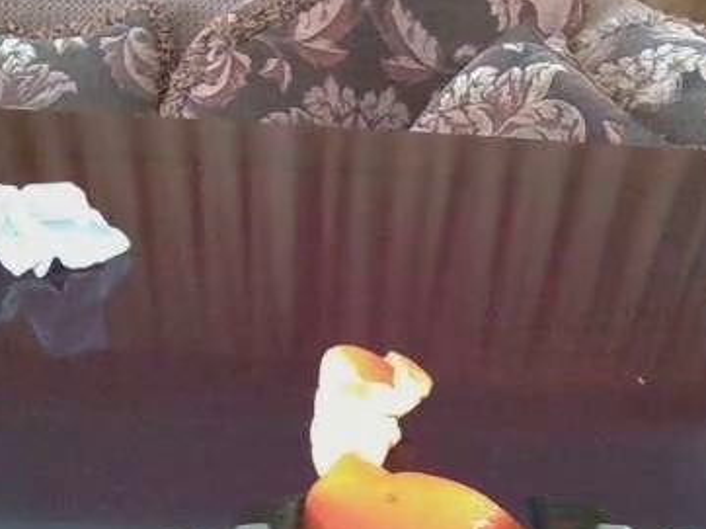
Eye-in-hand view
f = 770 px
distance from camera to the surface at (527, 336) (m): 0.30
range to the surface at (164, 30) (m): 1.47
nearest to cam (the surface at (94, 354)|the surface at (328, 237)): surface at (94, 354)
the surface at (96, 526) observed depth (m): 0.21
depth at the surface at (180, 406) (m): 0.25
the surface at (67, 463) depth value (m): 0.23
